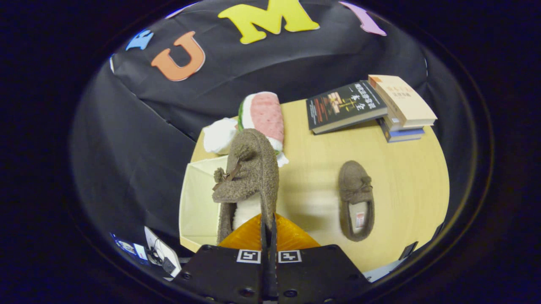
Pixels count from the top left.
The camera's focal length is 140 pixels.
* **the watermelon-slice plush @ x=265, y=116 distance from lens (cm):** 40.9
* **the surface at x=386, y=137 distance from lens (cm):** 32.5
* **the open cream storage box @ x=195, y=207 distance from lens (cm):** 33.3
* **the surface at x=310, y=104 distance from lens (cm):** 46.8
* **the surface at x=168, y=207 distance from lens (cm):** 74.1
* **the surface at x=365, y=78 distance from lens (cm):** 47.7
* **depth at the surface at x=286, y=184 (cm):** 39.5
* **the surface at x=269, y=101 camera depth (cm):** 45.3
